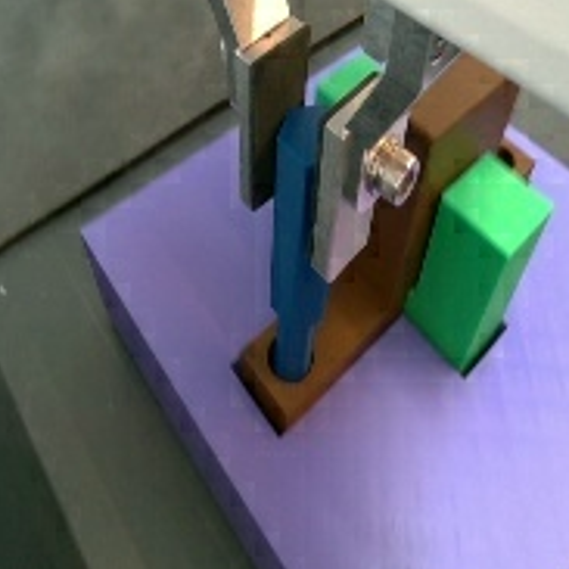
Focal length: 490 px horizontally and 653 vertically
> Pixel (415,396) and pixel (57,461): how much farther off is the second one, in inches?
About 1.4 inches.
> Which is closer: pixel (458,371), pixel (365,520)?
Pixel (365,520) sits closer.
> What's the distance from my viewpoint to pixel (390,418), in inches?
About 7.8 inches from the camera.
